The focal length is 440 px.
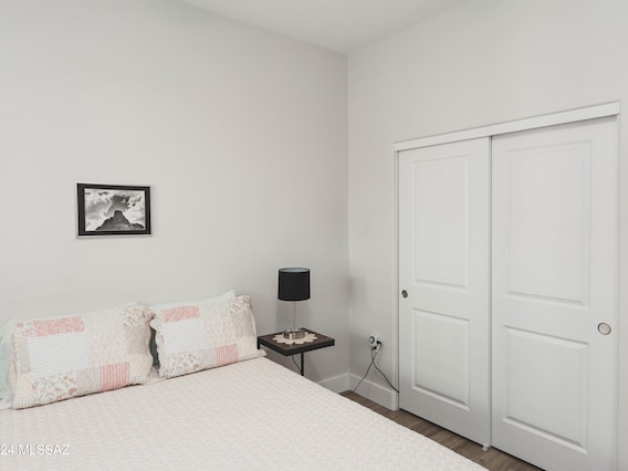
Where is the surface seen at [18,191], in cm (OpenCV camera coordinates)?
(-152, -22, 230)

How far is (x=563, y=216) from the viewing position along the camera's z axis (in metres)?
2.33

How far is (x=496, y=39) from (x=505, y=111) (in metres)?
0.44

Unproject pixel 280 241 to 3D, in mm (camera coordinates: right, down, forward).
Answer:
(-250, 46, 3268)

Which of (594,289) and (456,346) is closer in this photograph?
(594,289)

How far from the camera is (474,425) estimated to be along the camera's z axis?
2.76 meters

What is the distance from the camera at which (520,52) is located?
2.46 metres

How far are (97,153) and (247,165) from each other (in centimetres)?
95

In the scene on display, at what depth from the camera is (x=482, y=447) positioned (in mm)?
2705

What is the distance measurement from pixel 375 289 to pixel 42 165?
2.34 meters

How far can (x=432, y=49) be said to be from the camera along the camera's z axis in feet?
9.66

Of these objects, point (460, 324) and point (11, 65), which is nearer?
point (11, 65)

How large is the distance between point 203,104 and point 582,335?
8.60 feet

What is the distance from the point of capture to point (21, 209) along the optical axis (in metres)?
2.31

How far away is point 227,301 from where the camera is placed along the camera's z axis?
109 inches

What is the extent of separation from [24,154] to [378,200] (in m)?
2.27

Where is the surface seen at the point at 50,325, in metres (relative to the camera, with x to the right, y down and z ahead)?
(-1.30, 0.44, 2.20)

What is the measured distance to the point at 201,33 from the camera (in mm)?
2870

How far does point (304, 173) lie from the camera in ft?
11.1

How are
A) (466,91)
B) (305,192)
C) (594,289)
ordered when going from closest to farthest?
(594,289)
(466,91)
(305,192)

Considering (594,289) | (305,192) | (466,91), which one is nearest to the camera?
(594,289)

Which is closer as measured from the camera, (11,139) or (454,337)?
(11,139)

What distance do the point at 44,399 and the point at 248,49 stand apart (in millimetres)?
2426
